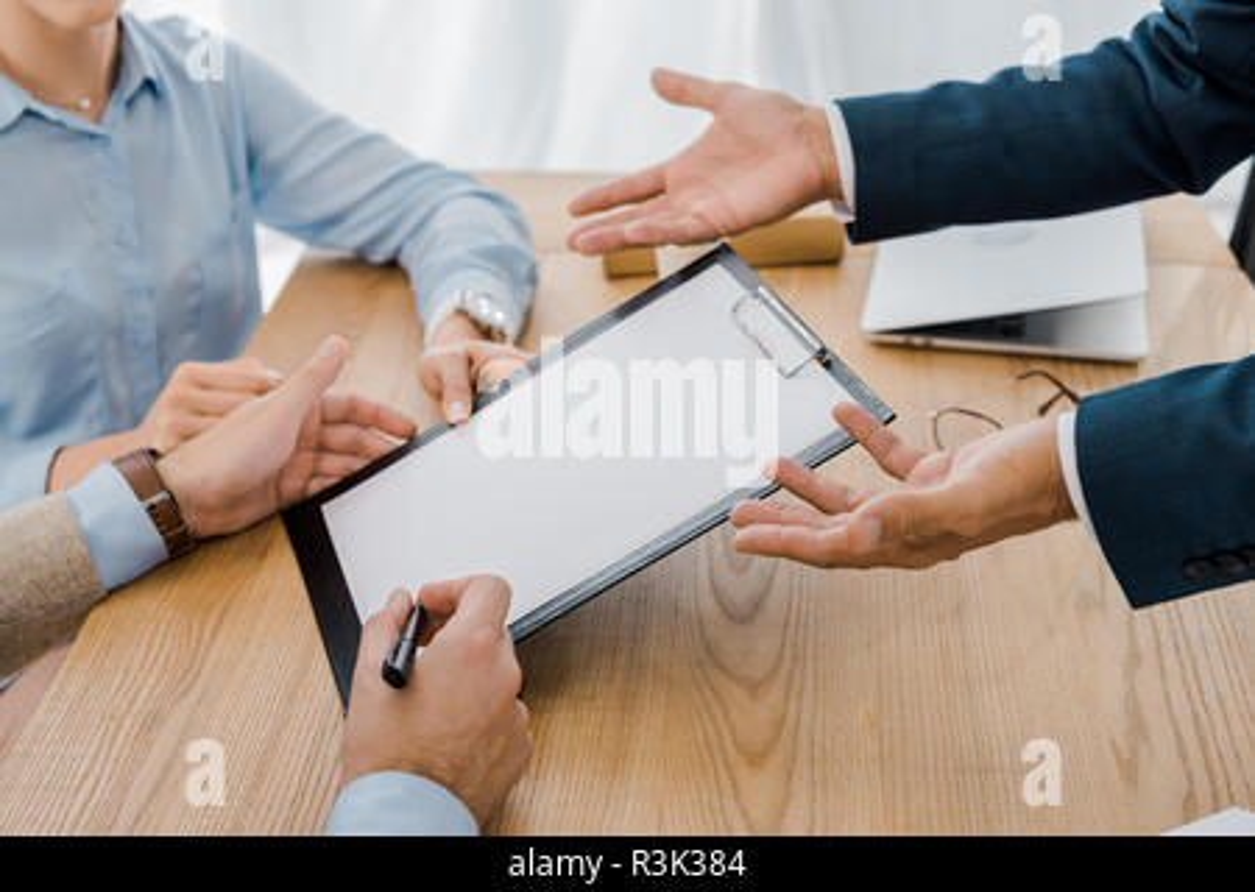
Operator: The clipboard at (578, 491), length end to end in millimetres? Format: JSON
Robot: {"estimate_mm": 334}
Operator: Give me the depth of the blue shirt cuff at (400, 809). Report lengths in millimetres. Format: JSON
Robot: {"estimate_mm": 888}
